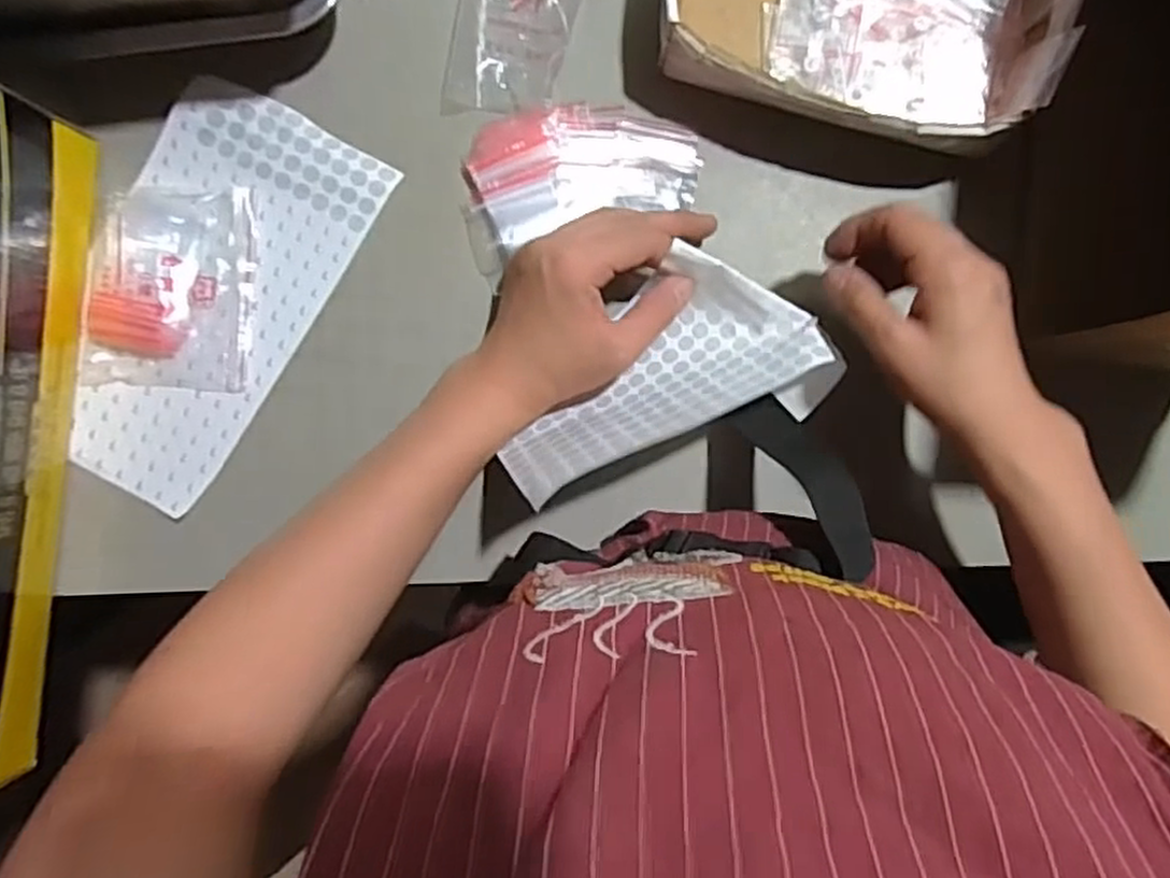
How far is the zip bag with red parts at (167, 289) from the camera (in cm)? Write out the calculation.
Edges: (170, 187), (170, 389)
True size: about 11.3 cm
Size in pixels = 389 - 187 = 202 px
Focal length: about 800 px
Distance from the camera = focal length * true size / size in pixels = 800 * 11.3 / 202 = 44.8 cm
